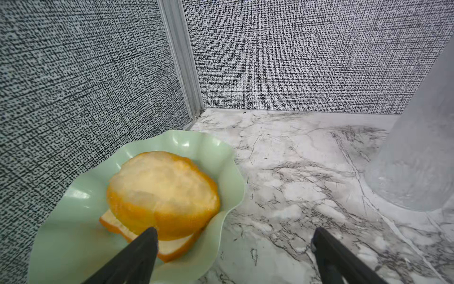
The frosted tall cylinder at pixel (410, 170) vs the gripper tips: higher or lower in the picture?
higher

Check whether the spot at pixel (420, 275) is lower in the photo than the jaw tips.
yes

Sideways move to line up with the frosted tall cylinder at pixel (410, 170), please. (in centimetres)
right 20.7

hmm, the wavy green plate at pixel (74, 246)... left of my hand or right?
left

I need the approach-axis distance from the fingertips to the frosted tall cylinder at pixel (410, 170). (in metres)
0.090

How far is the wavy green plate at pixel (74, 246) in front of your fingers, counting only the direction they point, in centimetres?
4.0

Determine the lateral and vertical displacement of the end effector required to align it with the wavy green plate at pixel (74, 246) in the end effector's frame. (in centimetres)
left 16.4 and down 7.4

